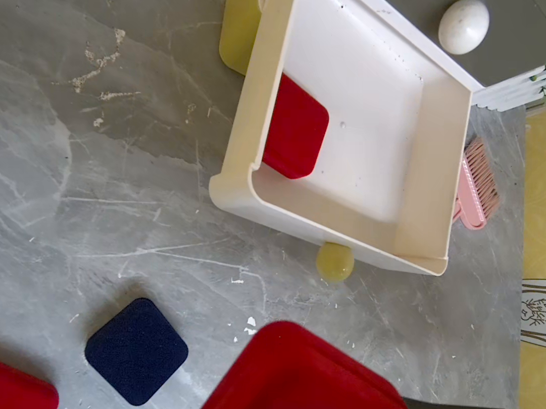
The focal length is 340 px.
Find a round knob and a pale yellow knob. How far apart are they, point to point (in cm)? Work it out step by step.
Round knob: at (465, 20), depth ≈ 20.6 cm
Pale yellow knob: at (334, 259), depth ≈ 24.6 cm
Gap in the image plane ≈ 15.8 cm
Depth gap = 24.6 - 20.6 = 4.0 cm
Straight-line distance = √(gap in the image plane² + depth gap²) = √(15.8² + 4.0²) = 16.3 cm
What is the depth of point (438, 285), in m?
0.503
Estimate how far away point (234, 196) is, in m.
0.199
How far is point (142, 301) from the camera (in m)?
0.251
